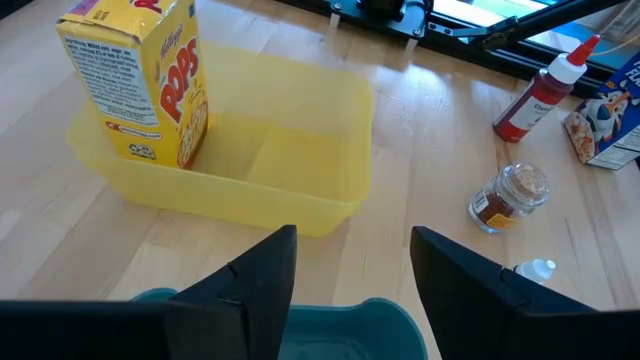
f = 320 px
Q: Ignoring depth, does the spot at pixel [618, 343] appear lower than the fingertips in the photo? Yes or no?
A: Yes
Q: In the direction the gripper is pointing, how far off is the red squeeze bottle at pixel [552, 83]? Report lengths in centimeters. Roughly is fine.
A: ~22 centimeters
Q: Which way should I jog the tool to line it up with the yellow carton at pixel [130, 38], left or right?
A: Left
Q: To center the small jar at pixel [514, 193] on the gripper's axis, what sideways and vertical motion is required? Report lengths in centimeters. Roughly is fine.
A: Right: 14 centimeters; down: 4 centimeters
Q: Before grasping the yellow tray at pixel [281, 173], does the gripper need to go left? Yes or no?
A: Yes
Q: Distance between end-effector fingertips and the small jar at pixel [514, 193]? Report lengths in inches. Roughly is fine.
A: ~8 inches
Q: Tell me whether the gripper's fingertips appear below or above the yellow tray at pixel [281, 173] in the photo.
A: Below
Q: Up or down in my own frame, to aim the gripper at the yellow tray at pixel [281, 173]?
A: Down
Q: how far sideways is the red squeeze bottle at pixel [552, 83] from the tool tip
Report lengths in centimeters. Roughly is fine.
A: Right: 21 centimeters
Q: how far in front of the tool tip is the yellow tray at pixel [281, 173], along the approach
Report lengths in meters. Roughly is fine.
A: ~0.17 meters
